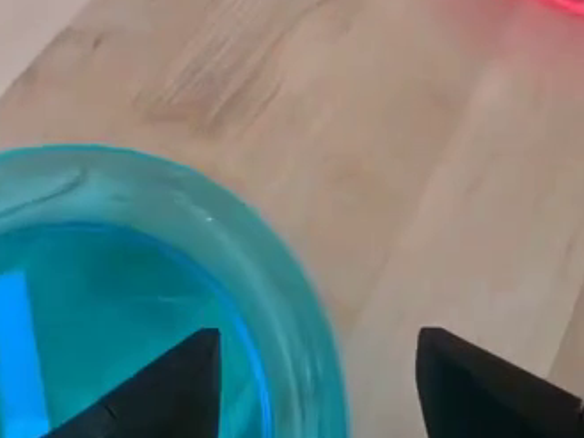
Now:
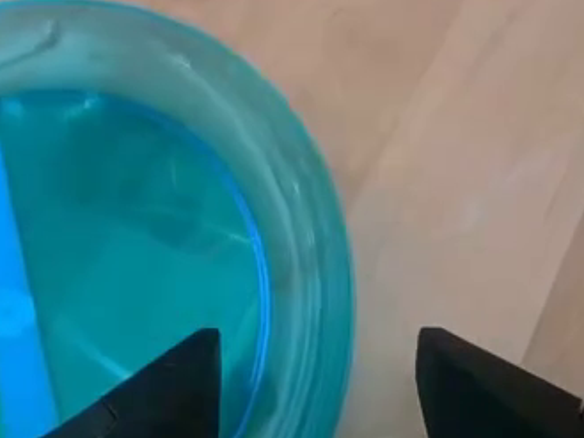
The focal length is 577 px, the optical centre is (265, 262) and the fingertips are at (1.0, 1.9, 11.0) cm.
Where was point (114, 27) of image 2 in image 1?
[131, 171]
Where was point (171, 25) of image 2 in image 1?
[181, 170]
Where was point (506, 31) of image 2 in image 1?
[486, 173]
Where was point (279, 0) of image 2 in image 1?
[279, 145]
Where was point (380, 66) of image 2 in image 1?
[371, 205]
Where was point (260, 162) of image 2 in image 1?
[262, 296]
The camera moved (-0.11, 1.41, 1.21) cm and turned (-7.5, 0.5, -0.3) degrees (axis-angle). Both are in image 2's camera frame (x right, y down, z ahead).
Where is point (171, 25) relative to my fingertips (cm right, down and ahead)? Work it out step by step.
Same point in image 1: (181, 170)
Lens distortion: small
With the camera's turn undone = (181, 170) rotated by (7.5, -0.5, 0.3) degrees = (174, 90)
Parallax in y = 90 - 25 = 65 px
Pixels from centre = 90 - 262 = -172 px
Depth = (focal length × move down - pixels from centre × move ahead) / parallax = (577 × 1.41 - (-172) × 1.21) / 65 = (813.57 - (-208.12)) / 65 = 1021.69 / 65 = 15.7 cm
Right of the camera = (x - centre x) × depth / focal length = (171 - 265) × 15.7 / 577 = -2.6 cm
Down from the camera = (y - centre y) × depth / focal length = (25 - 262) × 15.7 / 577 = -6.4 cm
From the fingertips = (right, down, depth) - fingertips = (-2.6, -6.4, 15.7) - (1.0, 1.9, 11.0) = (-3.6, -8.3, 4.7) cm
Between the fingers? no
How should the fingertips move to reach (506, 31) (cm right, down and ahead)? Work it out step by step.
Same point in image 1: (486, 173)
Lens distortion: small
With the camera's turn undone = (486, 173) rotated by (7.5, -0.5, 0.3) degrees = (487, 95)
Parallax in y = 95 - 31 = 64 px
Pixels from centre = 95 - 262 = -167 px
Depth = (focal length × move down - pixels from centre × move ahead) / parallax = (577 × 1.41 - (-167) × 1.21) / 64 = (813.57 - (-202.07)) / 64 = 1015.64 / 64 = 15.9 cm
Right of the camera = (x - centre x) × depth / focal length = (506 - 265) × 15.9 / 577 = 6.6 cm
Down from the camera = (y - centre y) × depth / focal length = (31 - 262) × 15.9 / 577 = -6.4 cm
From the fingertips = (right, down, depth) - fingertips = (6.6, -6.4, 15.9) - (1.0, 1.9, 11.0) = (5.6, -8.3, 4.9) cm
Between the fingers? no
